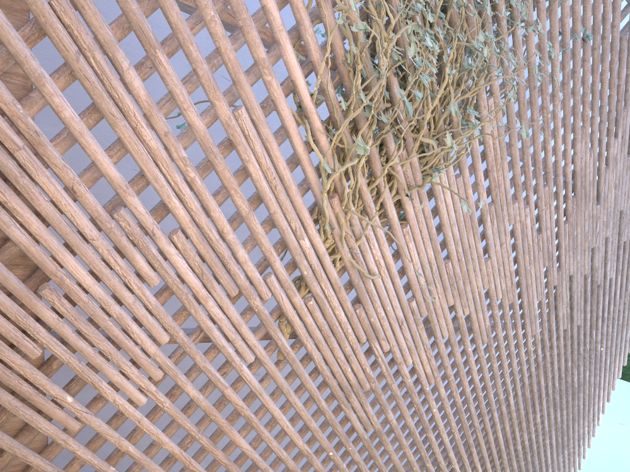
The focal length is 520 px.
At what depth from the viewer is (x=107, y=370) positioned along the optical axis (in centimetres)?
126

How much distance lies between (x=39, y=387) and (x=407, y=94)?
1372 mm

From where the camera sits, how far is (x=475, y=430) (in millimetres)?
2735

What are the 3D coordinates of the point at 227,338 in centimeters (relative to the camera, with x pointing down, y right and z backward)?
(28, -26, -152)

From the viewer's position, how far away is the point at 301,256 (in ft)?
5.40

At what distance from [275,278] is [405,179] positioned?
62 centimetres

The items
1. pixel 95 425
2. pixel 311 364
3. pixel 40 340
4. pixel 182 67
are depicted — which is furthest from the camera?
pixel 311 364

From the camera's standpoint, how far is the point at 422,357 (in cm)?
220

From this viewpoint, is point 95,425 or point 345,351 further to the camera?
point 345,351

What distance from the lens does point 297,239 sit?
1.65m

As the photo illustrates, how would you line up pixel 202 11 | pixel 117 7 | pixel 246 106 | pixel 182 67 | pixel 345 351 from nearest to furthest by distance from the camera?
1. pixel 202 11
2. pixel 246 106
3. pixel 345 351
4. pixel 117 7
5. pixel 182 67

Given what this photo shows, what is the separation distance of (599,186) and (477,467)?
1.64 m

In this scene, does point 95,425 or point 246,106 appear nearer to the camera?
point 95,425

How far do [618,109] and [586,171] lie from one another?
12.9 inches

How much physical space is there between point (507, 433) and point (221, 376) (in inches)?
88.9

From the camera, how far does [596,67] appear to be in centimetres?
267

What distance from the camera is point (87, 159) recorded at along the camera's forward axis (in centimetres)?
266

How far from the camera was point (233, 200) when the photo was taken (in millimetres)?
1483

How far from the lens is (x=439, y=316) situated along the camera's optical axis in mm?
2229

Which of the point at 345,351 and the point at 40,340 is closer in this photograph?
the point at 40,340

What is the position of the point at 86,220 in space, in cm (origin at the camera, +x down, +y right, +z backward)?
(-3, -49, -122)

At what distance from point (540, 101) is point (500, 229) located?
2512mm

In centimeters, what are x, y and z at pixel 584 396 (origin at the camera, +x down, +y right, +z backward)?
(117, 209, -387)
